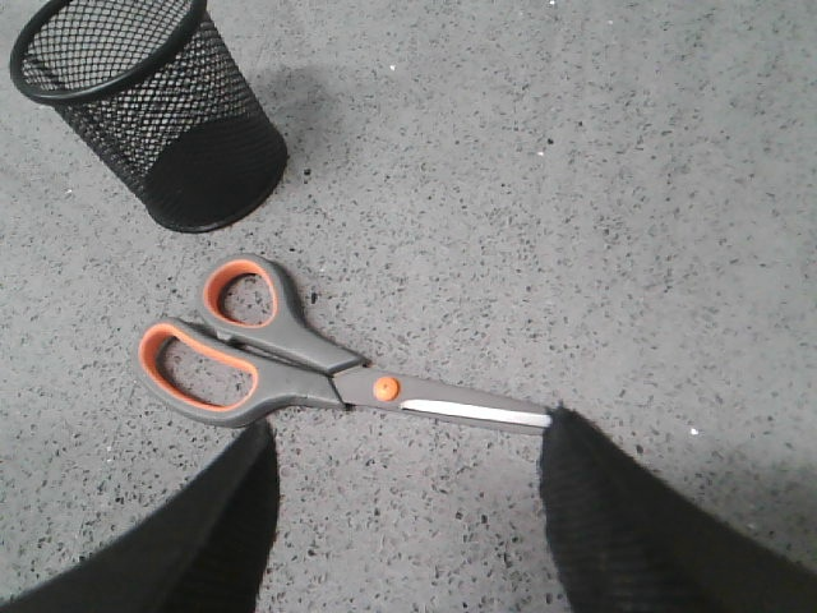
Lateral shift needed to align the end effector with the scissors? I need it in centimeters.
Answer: Left: 4.5 centimetres.
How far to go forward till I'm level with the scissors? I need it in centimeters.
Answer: 13.2 centimetres.
